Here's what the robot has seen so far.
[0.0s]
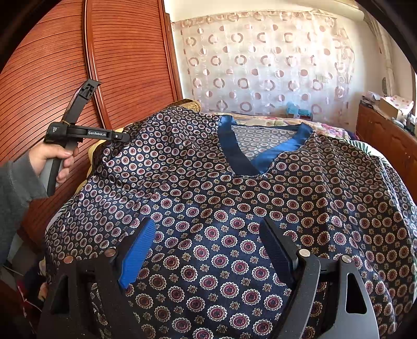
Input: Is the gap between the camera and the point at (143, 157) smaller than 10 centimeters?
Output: No.
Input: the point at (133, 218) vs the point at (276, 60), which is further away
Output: The point at (276, 60).
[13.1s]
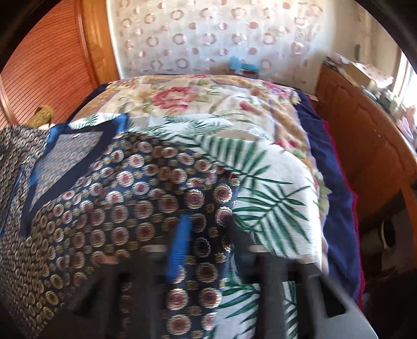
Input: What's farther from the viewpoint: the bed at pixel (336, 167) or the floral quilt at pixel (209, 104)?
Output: The floral quilt.
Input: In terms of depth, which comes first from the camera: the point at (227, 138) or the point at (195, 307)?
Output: The point at (195, 307).
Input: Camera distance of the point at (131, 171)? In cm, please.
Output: 15.2 centimeters.
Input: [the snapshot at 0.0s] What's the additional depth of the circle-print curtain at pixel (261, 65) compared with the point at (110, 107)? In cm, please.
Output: 83.8 centimeters.
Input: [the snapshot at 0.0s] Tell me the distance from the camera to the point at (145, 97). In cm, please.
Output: 90.9 centimeters.
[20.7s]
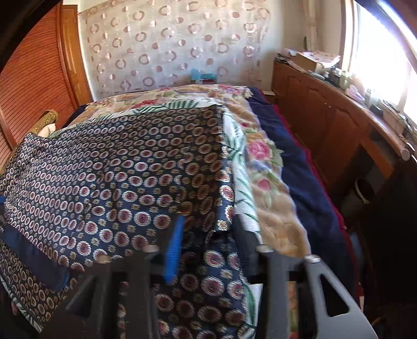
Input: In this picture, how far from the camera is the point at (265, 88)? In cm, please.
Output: 178.7 centimeters.
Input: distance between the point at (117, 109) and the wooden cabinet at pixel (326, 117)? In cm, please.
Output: 158.9 centimeters.
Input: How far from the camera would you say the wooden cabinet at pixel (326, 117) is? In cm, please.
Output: 94.7 centimeters.
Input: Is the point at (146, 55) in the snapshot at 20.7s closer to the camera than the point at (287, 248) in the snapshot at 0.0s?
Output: No.
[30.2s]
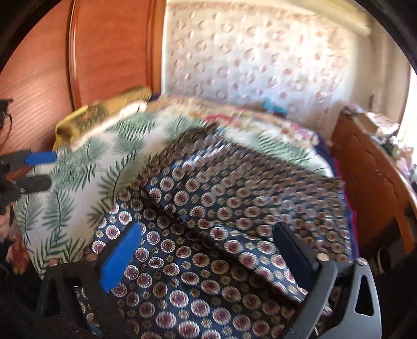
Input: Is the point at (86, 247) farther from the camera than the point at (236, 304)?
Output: Yes.
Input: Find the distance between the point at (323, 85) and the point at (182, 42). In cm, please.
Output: 186.1 centimeters.
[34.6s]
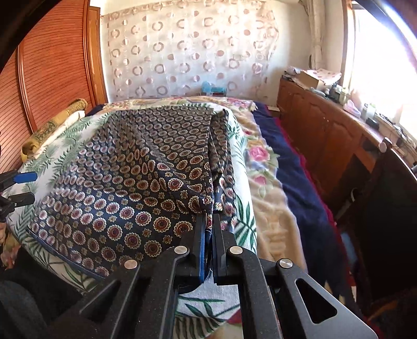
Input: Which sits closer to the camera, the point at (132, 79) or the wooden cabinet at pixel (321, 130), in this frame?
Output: The wooden cabinet at pixel (321, 130).
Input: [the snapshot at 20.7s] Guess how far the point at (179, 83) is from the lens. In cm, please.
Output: 177.5 centimeters.
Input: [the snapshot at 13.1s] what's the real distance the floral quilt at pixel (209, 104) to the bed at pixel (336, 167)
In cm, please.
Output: 60.2 centimeters.
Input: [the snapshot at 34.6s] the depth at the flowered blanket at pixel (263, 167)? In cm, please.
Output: 72.9 centimeters.
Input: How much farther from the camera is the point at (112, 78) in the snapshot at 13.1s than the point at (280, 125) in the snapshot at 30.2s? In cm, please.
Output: 38.2 centimeters.
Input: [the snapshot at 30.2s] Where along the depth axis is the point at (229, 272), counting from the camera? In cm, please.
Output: 15.1 centimeters.
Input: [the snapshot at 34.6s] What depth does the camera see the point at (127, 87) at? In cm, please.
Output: 187.1 centimeters.
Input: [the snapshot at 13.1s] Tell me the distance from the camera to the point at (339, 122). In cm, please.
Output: 102.5 centimeters.
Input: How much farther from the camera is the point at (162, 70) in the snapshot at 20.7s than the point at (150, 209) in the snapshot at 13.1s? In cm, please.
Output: 149.9 centimeters.
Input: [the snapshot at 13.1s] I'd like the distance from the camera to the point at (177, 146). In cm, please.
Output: 16.4 centimeters.
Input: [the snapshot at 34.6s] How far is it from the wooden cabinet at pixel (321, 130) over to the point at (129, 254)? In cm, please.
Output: 152.0 centimeters.
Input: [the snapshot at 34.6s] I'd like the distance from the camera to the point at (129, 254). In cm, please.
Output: 13.1 centimeters.
